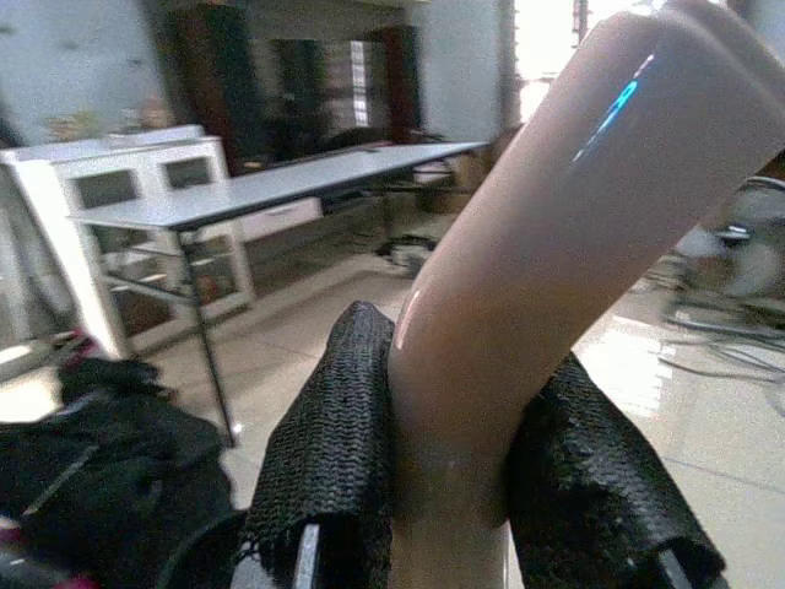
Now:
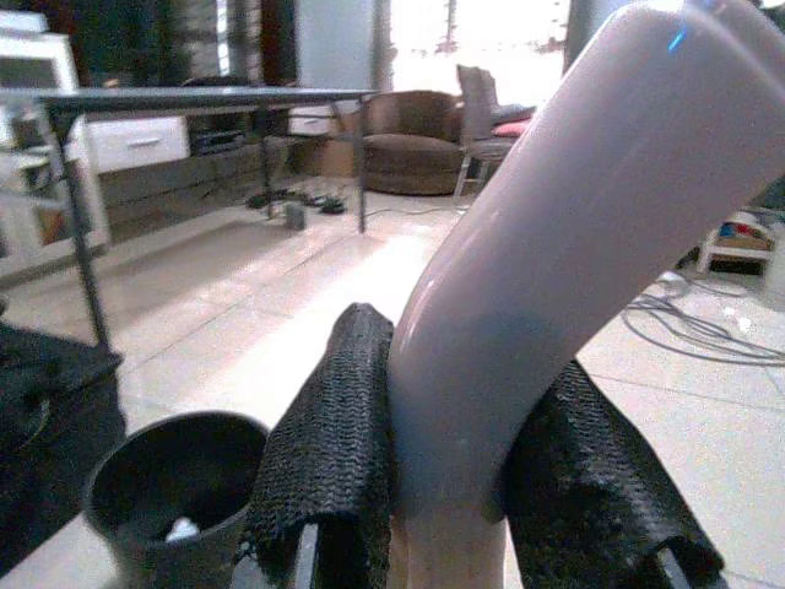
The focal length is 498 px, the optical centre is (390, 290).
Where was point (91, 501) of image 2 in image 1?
out of view
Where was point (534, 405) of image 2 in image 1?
on the gripper
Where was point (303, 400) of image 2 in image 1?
on the gripper
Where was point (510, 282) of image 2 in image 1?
moved
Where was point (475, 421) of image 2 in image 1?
moved
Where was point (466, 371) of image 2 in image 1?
moved
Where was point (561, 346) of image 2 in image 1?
on the gripper
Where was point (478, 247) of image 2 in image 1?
moved
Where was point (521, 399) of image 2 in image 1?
on the gripper
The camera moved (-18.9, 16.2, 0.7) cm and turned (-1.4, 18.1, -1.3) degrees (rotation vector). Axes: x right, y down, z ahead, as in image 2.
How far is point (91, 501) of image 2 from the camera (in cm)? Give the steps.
Match in image 1: out of view, so can't triangulate
Estimated depth ≈ 60.0 cm
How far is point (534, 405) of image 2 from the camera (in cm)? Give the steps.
Match in image 1: it moves with the camera, so can't triangulate
Estimated depth ≈ 6.5 cm
